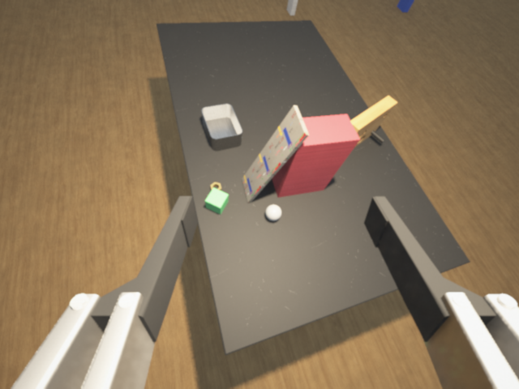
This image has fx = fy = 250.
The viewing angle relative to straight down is 29°.
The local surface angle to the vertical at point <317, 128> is 90°.
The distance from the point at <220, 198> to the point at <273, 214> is 0.102 m.
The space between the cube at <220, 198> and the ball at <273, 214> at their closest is 0.076 m.
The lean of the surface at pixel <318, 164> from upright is 0°.
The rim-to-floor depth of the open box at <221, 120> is 0.040 m.
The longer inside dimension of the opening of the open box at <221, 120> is 0.090 m.
